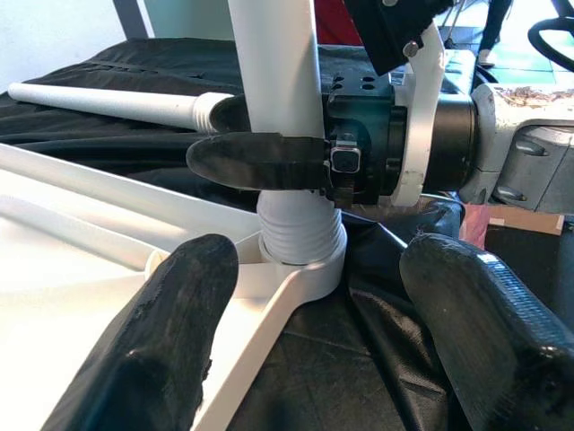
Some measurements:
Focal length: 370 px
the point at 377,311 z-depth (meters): 0.229
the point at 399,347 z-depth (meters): 0.213
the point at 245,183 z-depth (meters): 0.177
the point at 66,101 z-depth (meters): 0.529
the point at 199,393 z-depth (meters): 0.075
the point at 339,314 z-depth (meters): 0.236
